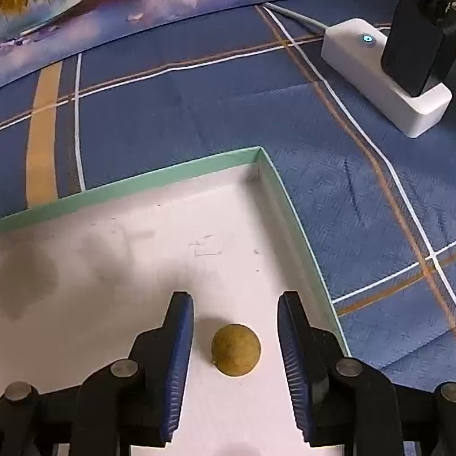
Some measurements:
Side to side, the width of the small brownish-green round fruit located at (x=235, y=344) is about 0.024 m.
The distance of the power strip located at (x=353, y=45) from the small brownish-green round fruit located at (x=235, y=344) is about 0.239 m.
For the power strip versus the small brownish-green round fruit located at (x=235, y=344), closer to the camera is the small brownish-green round fruit.
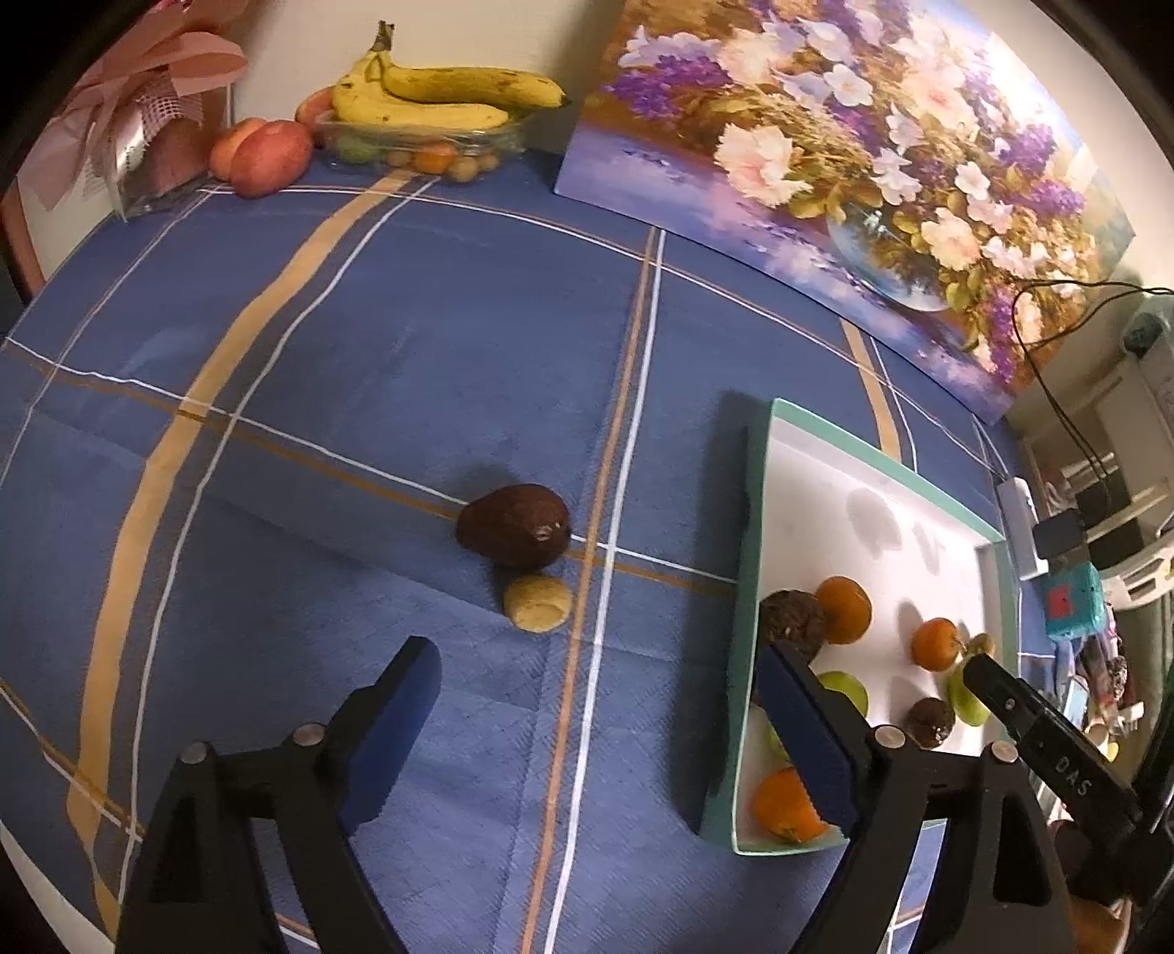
Side to side, the width of the dark brown wrinkled fruit located at (x=519, y=525) is about 0.044 m.
The distance of the dark round fruit located at (x=931, y=717) from the small yellow-green fruit located at (x=536, y=601) is about 0.238 m.
For the small yellow-green fruit located at (x=536, y=601) versus the dark round fruit located at (x=931, y=717), closer to the camera is the small yellow-green fruit.
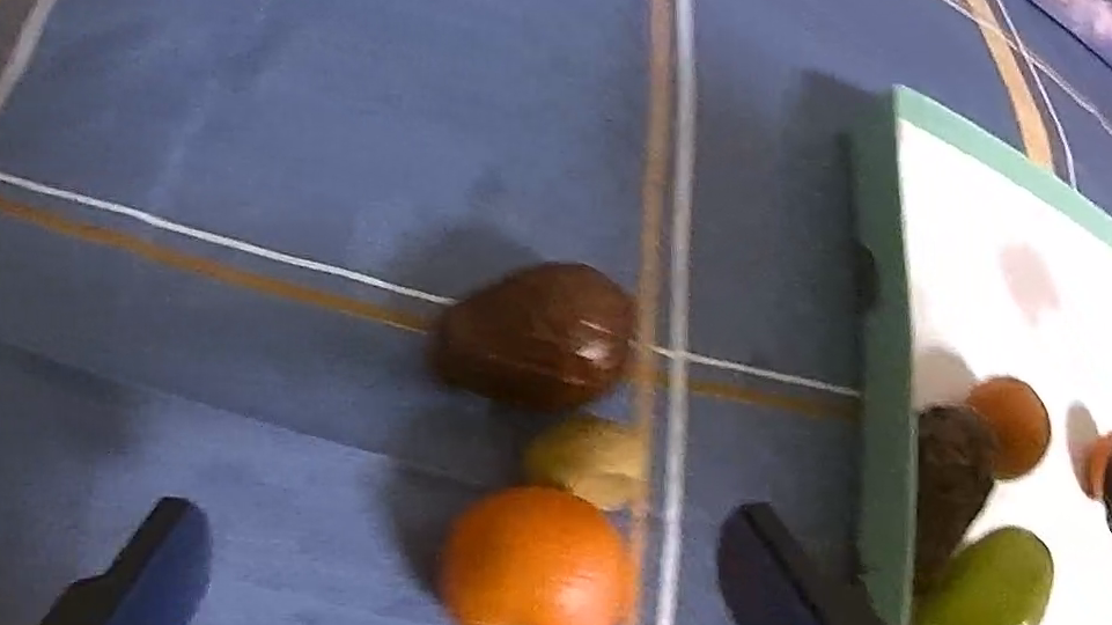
Side to side, the width of the wrinkled dark avocado located at (x=547, y=335) is about 0.042 m.
The distance of the wrinkled dark avocado located at (x=547, y=335) from the green mango located at (x=984, y=607) is about 0.149 m.
